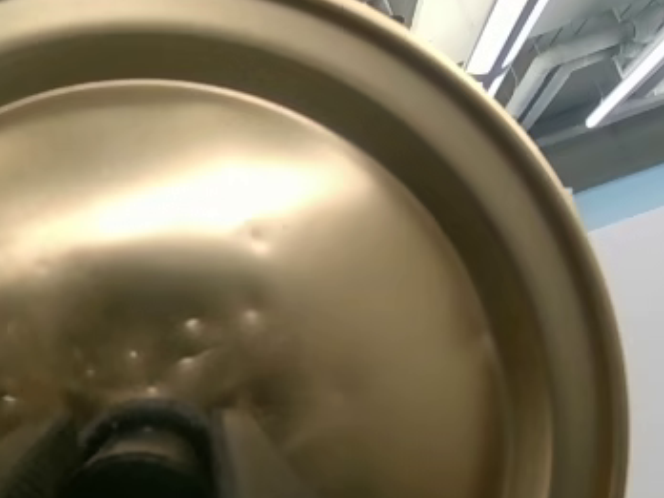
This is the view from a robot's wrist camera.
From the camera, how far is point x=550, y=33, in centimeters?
Its depth is about 417 cm.
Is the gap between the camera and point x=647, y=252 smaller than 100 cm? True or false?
True.
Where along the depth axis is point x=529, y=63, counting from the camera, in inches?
Estimated at 168 in.
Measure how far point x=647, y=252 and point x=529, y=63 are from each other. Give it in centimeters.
Around 399 cm.
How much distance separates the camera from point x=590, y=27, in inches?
Approximately 167 in.
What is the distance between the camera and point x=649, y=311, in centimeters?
Its depth is about 50 cm.
